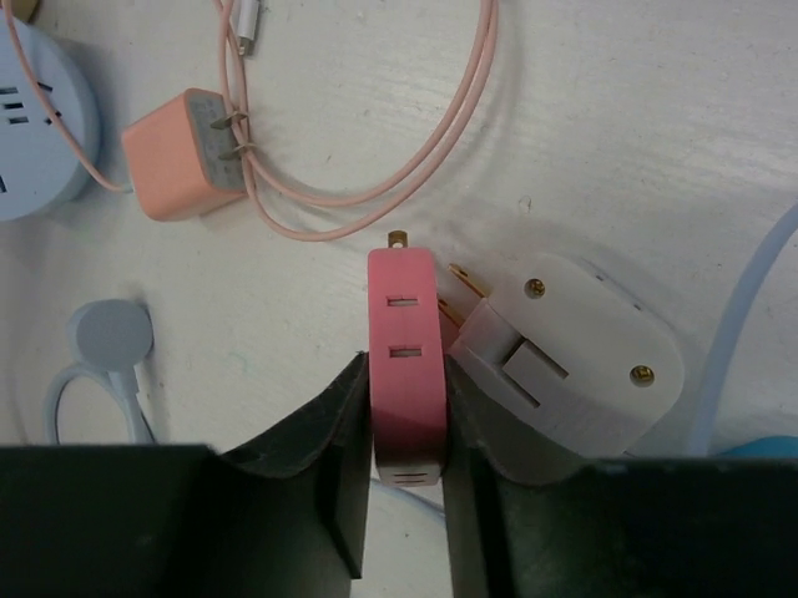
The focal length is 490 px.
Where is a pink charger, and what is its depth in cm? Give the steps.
Pixel: (405, 351)
Edge pixels: (370, 360), (442, 357)
Span in pixels = sqrt((442 - 370)^2 + (360 - 357)^2) = 72 px
True span ≈ 1.7 cm
Depth = focal length * true span / span in pixels = 490 * 1.7 / 72 = 11.6 cm
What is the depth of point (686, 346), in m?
0.134
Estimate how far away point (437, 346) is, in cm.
11.9
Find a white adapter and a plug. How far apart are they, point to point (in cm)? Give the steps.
White adapter: at (561, 348), depth ≈ 13.8 cm
Plug: at (181, 148), depth ≈ 18.6 cm
Difference in the image plane ≈ 14.8 cm
Depth difference = 18.6 - 13.8 = 4.8 cm
Distance = sqrt(difference in the image plane^2 + depth difference^2) = sqrt(14.8^2 + 4.8^2) = 15.6 cm
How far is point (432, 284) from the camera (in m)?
0.126
